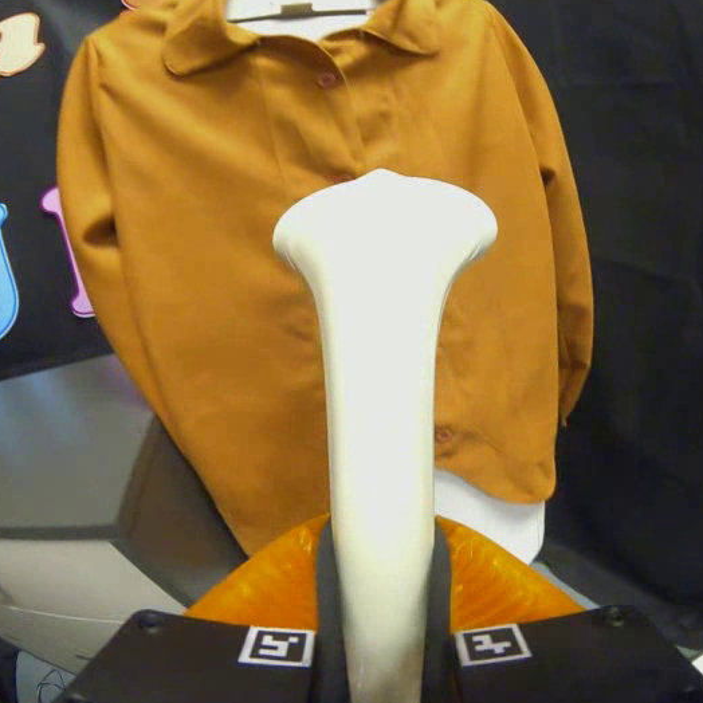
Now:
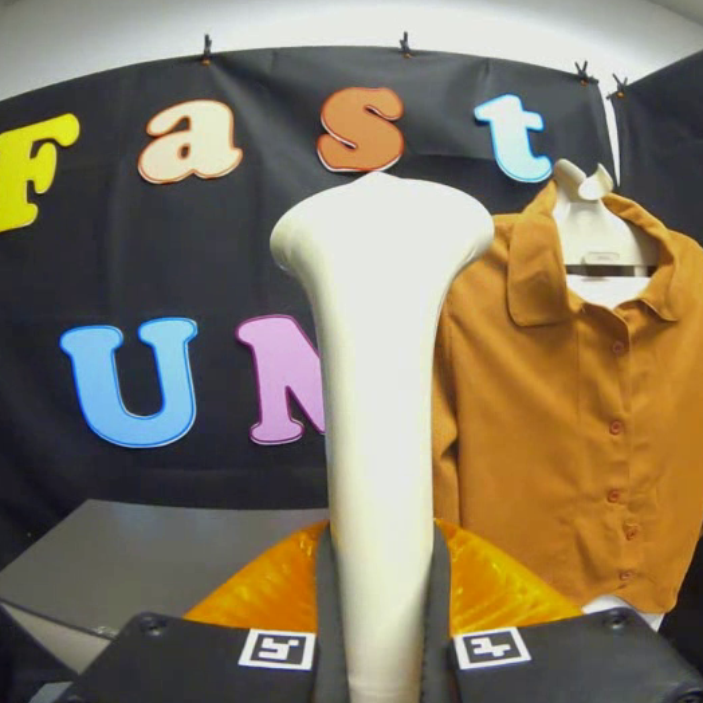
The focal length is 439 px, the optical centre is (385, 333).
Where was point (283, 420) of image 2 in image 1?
hidden
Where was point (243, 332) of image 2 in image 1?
[47, 201]
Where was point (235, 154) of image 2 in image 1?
[38, 48]
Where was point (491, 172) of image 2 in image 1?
hidden
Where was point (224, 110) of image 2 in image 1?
[32, 17]
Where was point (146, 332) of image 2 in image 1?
out of view
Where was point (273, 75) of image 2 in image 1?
out of view
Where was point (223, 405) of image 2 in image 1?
[39, 281]
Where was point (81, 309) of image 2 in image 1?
out of view
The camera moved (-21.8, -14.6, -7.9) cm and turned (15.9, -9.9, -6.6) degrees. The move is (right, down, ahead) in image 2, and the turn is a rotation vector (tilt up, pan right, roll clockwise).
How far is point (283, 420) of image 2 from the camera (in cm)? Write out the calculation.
In image 1: hidden, so can't triangulate
Depth ≈ 90.2 cm
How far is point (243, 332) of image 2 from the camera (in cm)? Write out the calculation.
In image 1: (47, 201)
Lens distortion: too large to triangulate
Depth ≈ 87.2 cm
